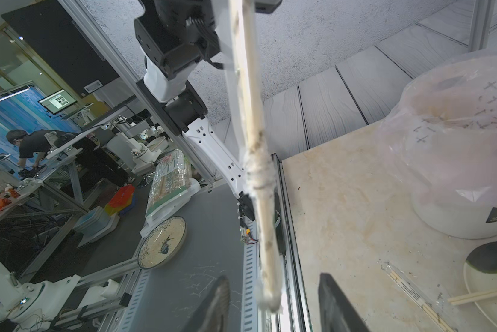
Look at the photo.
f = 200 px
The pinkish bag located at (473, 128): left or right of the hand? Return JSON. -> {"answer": "right"}
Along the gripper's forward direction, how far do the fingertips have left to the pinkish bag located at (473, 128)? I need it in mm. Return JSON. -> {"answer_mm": 171}
